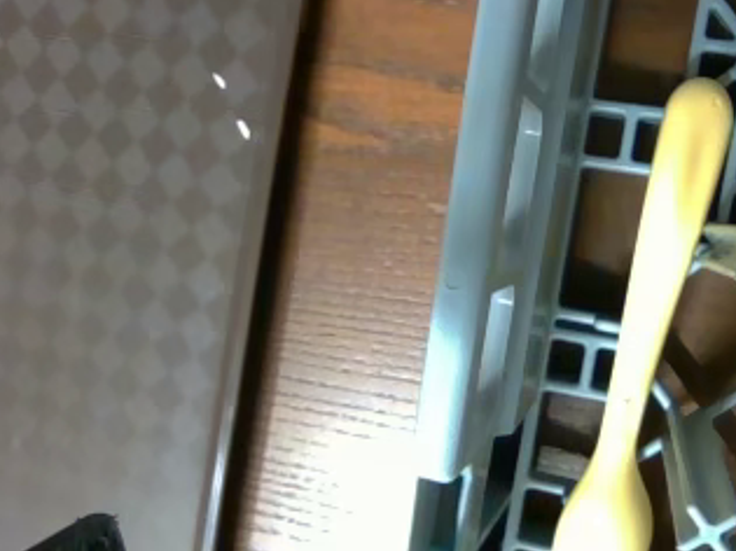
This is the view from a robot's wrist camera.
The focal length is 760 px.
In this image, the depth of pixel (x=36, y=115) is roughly twenty-nine centimetres.
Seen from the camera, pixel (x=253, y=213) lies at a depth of twenty-six centimetres.
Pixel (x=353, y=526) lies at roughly twenty-six centimetres from the camera.
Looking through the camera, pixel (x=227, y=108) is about twenty-seven centimetres away.
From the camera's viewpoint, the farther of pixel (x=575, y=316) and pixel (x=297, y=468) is pixel (x=297, y=468).
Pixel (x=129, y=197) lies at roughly twenty-eight centimetres from the camera.
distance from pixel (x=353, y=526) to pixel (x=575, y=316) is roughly eleven centimetres
